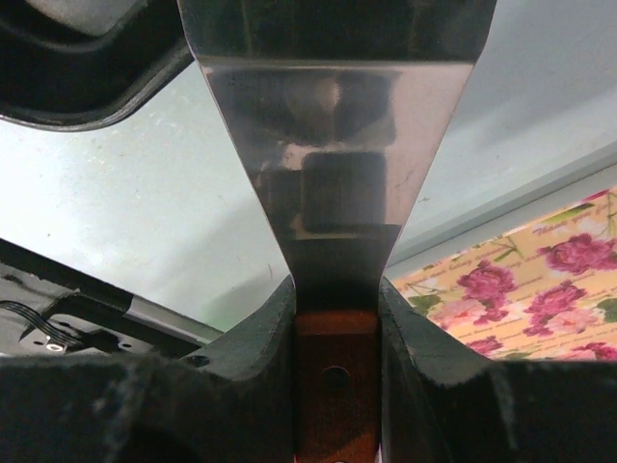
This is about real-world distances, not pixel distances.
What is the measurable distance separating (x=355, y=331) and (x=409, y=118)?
57 mm

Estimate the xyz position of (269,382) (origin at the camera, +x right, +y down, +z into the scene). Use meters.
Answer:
(-0.006, 0.025, 0.071)

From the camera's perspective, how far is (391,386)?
0.280 ft

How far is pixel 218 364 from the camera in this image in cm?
7.2

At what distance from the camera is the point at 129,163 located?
0.179 meters

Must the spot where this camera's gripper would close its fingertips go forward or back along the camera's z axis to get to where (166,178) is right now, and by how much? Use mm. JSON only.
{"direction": "forward", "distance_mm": 36}

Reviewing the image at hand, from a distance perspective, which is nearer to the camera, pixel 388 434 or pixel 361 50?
pixel 361 50

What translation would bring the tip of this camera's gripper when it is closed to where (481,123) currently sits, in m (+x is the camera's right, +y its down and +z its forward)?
(0.056, -0.059, 0.006)

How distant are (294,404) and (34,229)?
176mm

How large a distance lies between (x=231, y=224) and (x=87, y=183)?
65 millimetres

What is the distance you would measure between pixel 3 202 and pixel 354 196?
18.6 cm

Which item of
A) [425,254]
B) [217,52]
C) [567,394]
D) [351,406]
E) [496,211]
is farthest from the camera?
[425,254]

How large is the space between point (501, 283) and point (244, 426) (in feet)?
0.682

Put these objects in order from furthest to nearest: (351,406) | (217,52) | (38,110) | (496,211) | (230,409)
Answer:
(496,211), (38,110), (351,406), (217,52), (230,409)

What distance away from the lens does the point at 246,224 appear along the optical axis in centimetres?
20.6

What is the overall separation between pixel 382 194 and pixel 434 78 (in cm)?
2.7

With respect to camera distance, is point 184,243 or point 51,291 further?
point 51,291

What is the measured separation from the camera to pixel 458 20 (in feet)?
0.219

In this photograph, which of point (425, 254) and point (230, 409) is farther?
point (425, 254)

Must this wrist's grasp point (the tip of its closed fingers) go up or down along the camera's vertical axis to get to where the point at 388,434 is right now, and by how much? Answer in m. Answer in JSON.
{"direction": "down", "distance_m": 0.028}

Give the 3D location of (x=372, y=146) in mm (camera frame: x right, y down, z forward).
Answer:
(13, -17, 83)

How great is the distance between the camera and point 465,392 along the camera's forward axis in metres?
0.043

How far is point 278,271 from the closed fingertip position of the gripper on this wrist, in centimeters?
9.1

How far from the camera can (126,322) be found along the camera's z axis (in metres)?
0.280

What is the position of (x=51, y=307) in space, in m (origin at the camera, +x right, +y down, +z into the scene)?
(-0.159, 0.047, 0.269)

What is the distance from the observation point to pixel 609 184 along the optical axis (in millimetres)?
163

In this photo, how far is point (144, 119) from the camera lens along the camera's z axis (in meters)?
0.161
